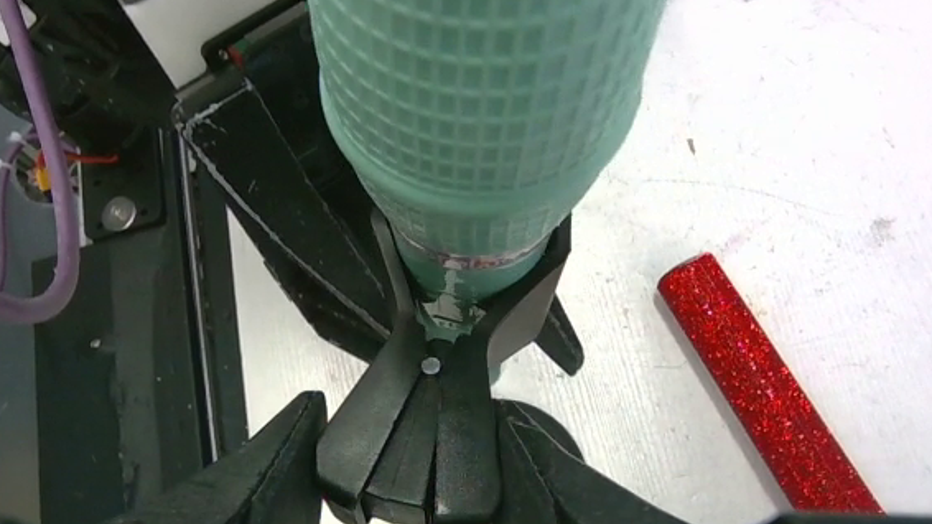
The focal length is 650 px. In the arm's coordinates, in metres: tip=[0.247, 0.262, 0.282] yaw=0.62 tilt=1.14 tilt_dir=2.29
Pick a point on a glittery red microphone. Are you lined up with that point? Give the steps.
Glittery red microphone: at (761, 384)
Where the gripper would land, going straight down: (407, 414)
Error right in the picture ~ 0.155 m
Error up in the picture ~ 0.049 m
Picture right, in the arm's axes = (cos(yaw), sin(yaw)) = (cos(0.62), sin(0.62)) = (0.814, 0.581)
Picture up, in the arm's axes = (-sin(yaw), cos(yaw)) = (-0.581, 0.814)
Move = error right * picture right + error up * picture up = 0.155 * (0.814, 0.581) + 0.049 * (-0.581, 0.814) = (0.098, 0.130) m
New position = tip + move = (0.247, 0.262) + (0.098, 0.130) = (0.345, 0.392) m
Length of the move = sqrt(0.098**2 + 0.130**2) = 0.163 m
Lined up (within 0.02 m)? 0.163 >= 0.02, so no
